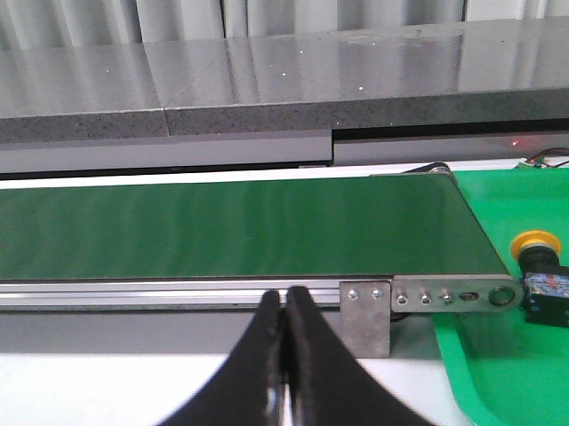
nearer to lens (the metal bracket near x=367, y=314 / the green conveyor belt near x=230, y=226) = the metal bracket
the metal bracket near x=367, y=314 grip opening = 3 centimetres
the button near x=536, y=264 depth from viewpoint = 33 centimetres
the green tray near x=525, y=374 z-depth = 28 centimetres
